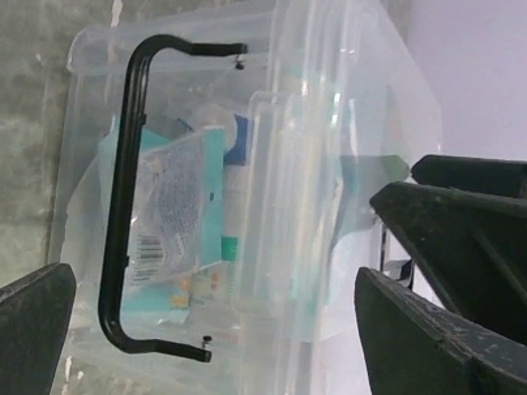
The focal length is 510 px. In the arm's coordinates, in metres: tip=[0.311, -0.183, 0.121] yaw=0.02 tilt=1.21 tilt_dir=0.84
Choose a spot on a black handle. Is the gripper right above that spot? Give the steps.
Black handle: at (116, 260)
Where the gripper would land: (129, 267)
Error right in the image ~ -0.005 m
Error up in the image ~ 0.003 m
Image right, in the arm's axes = (cos(yaw), sin(yaw)) = (cos(0.02), sin(0.02)) = (1.000, 0.020)
Image up, in the arm's axes = (-sin(yaw), cos(yaw)) = (-0.020, 1.000)
Move = error right * image right + error up * image up = -0.005 * (1.000, 0.020) + 0.003 * (-0.020, 1.000) = (-0.005, 0.003) m
New position = tip + move = (0.311, -0.183) + (-0.005, 0.003) = (0.306, -0.180) m
Length of the move = sqrt((-0.005)**2 + 0.003**2) = 0.006 m
Lined up (within 0.02 m)? 0.006 < 0.02, so yes
